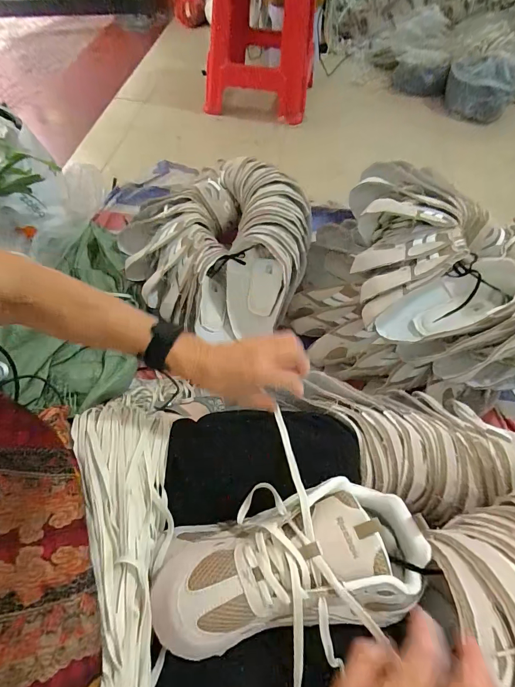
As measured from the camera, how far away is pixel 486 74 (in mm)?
1309

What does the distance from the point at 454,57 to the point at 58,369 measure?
5.725 feet

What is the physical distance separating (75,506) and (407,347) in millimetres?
617

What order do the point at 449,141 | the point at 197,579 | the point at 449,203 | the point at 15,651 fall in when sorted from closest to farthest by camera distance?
the point at 15,651
the point at 197,579
the point at 449,203
the point at 449,141

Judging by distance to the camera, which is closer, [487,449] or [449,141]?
[487,449]

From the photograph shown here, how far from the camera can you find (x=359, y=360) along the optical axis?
0.763 m

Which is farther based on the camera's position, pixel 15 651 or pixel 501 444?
pixel 501 444

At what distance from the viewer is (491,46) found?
49.93 inches

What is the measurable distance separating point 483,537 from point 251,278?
60.5 cm

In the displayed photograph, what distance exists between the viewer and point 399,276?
2.045 ft

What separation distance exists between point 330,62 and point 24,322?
195.9cm

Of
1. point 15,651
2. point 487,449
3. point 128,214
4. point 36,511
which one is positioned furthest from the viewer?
point 128,214

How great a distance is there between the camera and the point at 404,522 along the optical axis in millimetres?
379

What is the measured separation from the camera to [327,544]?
340 millimetres

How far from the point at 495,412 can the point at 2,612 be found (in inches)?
32.51

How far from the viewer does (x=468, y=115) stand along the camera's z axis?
4.620ft

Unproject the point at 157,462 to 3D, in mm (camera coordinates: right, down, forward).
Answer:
(-113, 131, 397)

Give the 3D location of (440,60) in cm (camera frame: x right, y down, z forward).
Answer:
(69.9, -109.8, 137.8)

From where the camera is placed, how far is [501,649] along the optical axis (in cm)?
31.0

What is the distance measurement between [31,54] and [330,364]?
1.904 metres

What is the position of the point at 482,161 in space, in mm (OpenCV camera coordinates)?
(885, -728, 1450)

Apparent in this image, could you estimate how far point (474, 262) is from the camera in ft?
2.256
